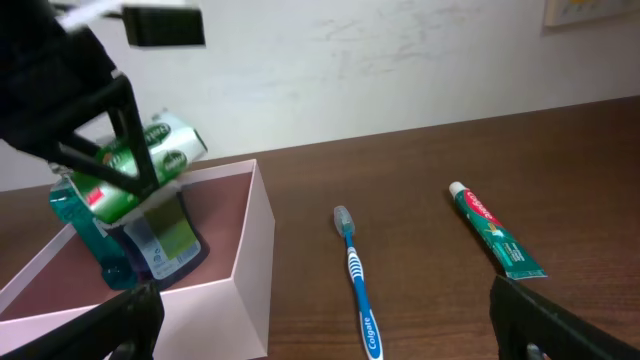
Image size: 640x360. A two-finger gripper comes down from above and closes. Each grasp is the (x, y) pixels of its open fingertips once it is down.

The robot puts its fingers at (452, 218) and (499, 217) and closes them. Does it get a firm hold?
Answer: Yes

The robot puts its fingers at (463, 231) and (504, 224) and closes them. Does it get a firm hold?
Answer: Yes

